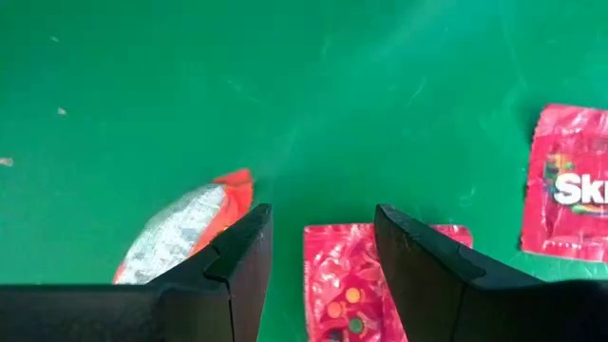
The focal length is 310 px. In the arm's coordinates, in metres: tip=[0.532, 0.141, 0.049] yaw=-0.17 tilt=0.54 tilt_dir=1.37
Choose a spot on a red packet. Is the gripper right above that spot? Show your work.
Red packet: pixel (564, 232)
Where the gripper would land: (324, 223)
Offset right in the picture ≈ 0.118 m
Offset up in the picture ≈ -0.004 m
Picture right, in the arm's axes = (cos(yaw), sin(yaw)) = (cos(-0.17), sin(-0.17)) = (0.986, -0.169)
Picture up, in the arm's axes = (-sin(yaw), cos(yaw)) = (0.169, 0.986)
Move = offset right · picture right + offset up · picture up = 0.118 · (0.986, -0.169) + (-0.004) · (0.169, 0.986) = (0.116, -0.024) m
Goal = tip + move = (0.532, 0.141) + (0.116, -0.024) = (0.648, 0.117) m
Distance to move = √(0.116² + (-0.024)²) = 0.118 m
Lined up (within 0.02 m)? 0.118 ≥ 0.02, so no
